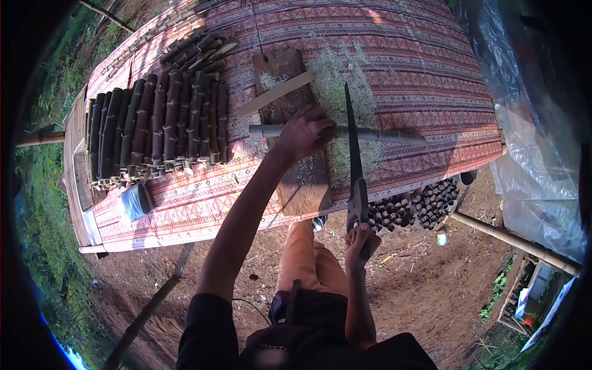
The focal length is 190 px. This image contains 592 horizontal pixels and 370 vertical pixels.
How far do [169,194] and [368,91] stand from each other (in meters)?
0.635

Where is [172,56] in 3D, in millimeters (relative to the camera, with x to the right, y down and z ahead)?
(-394, -390, 362)

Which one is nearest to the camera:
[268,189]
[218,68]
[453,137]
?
[268,189]

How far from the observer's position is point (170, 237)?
470 millimetres

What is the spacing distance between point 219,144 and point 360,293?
1.567ft

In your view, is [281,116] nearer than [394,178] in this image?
Yes

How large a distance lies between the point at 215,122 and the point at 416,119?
54.5cm

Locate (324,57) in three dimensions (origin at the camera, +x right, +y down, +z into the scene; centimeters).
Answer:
(5.7, -34.2, 41.7)

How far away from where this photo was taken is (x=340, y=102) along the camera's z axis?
432mm

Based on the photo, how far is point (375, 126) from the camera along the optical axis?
1.486ft

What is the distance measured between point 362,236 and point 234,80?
1.577 feet

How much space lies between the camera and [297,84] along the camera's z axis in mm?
404

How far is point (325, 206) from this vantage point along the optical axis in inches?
18.00

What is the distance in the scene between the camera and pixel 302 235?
0.737 meters

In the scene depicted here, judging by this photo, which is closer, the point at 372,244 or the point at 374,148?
the point at 372,244

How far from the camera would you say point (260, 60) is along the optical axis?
0.389 m

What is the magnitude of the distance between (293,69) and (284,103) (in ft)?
0.307

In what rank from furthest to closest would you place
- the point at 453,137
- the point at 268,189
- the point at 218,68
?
the point at 453,137 → the point at 218,68 → the point at 268,189

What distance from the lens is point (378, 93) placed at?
0.437m

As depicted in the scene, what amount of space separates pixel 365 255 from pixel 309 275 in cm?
32.1

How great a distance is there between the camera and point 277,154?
1.169 feet

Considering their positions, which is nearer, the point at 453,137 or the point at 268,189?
the point at 268,189

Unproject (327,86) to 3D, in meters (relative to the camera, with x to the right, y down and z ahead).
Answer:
(0.062, -0.252, 0.428)
